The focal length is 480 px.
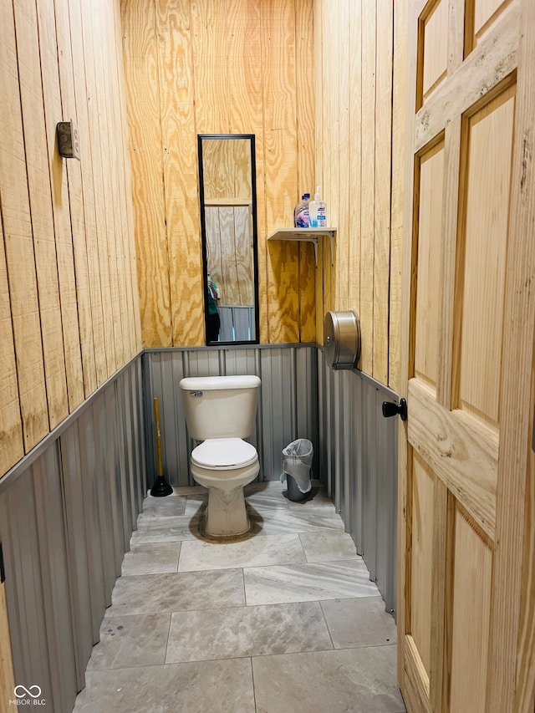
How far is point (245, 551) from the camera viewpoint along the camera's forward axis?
7.95ft

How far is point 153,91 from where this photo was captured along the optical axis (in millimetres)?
2852

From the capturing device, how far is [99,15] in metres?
2.22

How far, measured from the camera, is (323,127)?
8.97ft

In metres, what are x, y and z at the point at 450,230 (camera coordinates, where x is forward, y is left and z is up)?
(1.02, -0.39, 0.27)

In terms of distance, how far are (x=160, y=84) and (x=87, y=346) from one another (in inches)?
73.7

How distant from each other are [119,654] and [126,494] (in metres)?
0.85

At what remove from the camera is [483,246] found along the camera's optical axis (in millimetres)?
894

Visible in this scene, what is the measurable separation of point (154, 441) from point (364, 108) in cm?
227

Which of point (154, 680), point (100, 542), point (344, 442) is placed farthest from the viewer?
point (344, 442)

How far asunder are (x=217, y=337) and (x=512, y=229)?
249cm

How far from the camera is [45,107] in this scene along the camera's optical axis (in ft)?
4.75

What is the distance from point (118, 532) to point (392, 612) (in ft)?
4.15

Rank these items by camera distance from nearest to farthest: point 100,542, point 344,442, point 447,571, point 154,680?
point 447,571 < point 154,680 < point 100,542 < point 344,442

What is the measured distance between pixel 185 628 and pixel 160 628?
0.10 metres

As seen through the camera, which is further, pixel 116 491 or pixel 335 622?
pixel 116 491

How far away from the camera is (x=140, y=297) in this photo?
3027 millimetres

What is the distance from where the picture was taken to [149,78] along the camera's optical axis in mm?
2838

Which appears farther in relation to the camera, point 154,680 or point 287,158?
point 287,158

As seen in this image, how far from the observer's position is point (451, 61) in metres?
1.00

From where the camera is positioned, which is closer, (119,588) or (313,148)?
(119,588)

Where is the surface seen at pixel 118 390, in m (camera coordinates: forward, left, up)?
(2.35, 0.72, -0.17)

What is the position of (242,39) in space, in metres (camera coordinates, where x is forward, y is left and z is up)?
(2.87, 0.15, 1.87)
